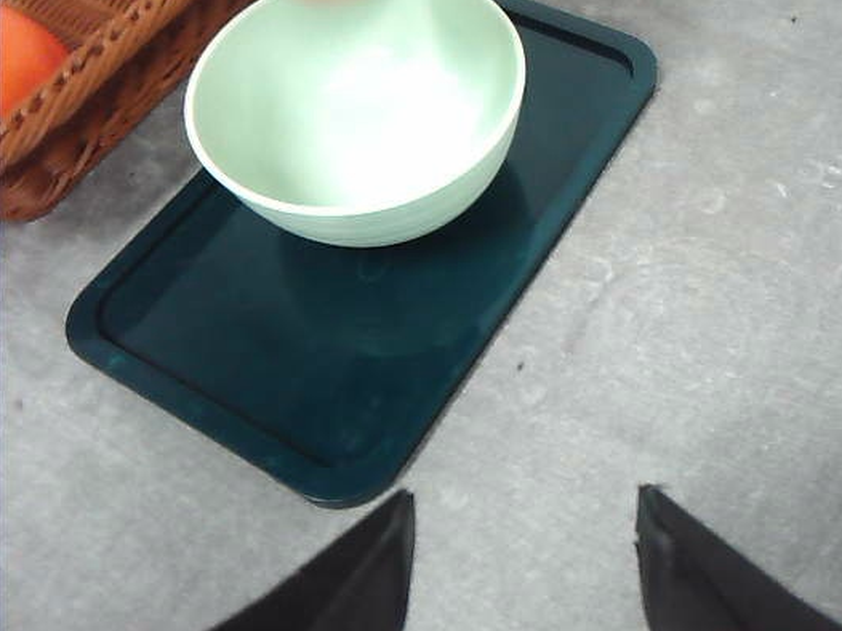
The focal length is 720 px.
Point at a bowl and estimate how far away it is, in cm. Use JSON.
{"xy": [357, 108], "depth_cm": 33.6}
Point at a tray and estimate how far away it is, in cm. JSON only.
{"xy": [367, 357], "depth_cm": 29.7}
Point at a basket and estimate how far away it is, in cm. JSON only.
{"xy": [93, 68], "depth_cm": 30.2}
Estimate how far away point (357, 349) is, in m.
0.299
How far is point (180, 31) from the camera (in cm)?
35.3
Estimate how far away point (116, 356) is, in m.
0.299
